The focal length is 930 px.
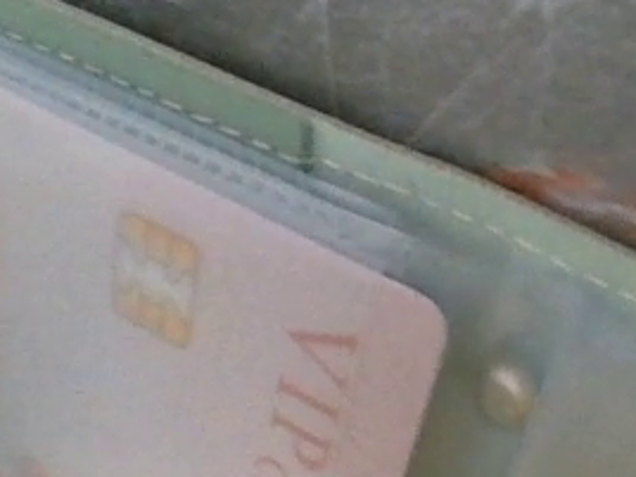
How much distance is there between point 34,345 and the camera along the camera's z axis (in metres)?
0.11

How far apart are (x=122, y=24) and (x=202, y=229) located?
21 mm

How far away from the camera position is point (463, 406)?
8.0cm

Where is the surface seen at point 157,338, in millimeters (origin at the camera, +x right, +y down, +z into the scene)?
(-16, 10, 95)

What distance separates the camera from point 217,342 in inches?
3.58

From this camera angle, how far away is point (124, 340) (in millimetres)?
98

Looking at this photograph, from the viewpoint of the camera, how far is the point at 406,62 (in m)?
0.08

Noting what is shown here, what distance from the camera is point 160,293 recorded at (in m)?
0.09

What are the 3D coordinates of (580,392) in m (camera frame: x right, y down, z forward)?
(0.021, 0.013, 0.073)

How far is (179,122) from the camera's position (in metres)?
0.09

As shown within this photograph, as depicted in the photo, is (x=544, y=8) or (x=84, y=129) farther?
(x=84, y=129)

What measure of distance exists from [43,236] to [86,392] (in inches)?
0.71

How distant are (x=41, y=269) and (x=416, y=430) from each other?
0.147ft

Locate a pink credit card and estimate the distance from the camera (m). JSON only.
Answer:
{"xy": [181, 437], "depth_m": 0.099}

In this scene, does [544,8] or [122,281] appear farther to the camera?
[122,281]

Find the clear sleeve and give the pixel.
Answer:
[15, 224]

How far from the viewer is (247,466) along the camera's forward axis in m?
0.10

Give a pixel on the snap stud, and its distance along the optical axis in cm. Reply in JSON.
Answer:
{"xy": [504, 385], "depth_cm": 7.7}
